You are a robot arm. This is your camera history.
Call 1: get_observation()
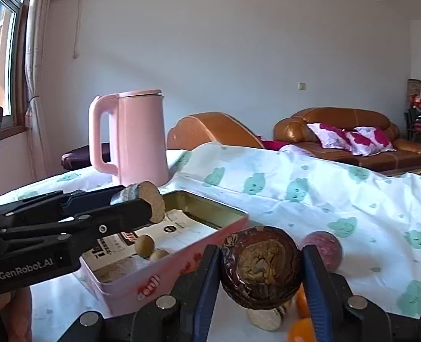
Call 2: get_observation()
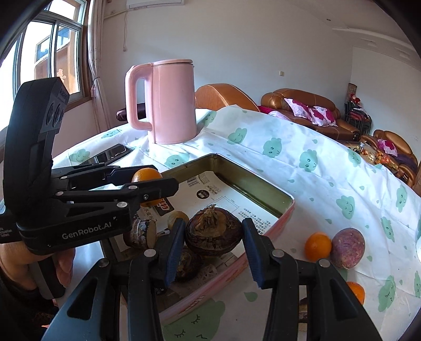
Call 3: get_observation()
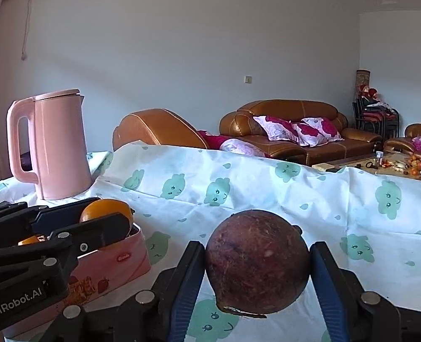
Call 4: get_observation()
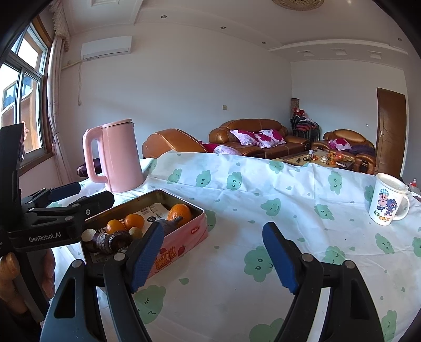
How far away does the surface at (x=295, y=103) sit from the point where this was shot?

3871 millimeters

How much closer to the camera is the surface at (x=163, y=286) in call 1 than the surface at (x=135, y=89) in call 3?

2168 millimeters

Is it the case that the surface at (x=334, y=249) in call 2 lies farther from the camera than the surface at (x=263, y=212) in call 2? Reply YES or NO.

NO

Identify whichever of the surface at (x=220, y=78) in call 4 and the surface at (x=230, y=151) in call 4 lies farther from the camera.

the surface at (x=220, y=78) in call 4

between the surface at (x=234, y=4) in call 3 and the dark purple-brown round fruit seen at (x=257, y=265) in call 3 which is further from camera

the surface at (x=234, y=4) in call 3

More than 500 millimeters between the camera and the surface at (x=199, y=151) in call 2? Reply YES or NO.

NO

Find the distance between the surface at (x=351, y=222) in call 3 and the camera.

334 millimeters

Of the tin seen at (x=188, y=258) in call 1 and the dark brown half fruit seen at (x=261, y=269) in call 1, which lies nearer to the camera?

the dark brown half fruit

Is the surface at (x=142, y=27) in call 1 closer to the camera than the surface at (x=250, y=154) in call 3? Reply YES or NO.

NO

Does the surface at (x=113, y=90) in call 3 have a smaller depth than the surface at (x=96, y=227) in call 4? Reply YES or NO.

NO

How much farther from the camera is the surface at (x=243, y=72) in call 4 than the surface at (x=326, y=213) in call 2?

2622 millimeters

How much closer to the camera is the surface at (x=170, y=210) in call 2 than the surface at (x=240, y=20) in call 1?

2293 millimeters

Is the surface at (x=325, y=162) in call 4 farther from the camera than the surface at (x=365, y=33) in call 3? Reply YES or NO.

NO

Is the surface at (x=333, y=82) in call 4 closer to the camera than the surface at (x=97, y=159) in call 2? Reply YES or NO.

NO

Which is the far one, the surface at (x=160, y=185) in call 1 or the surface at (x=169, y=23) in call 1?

the surface at (x=169, y=23) in call 1

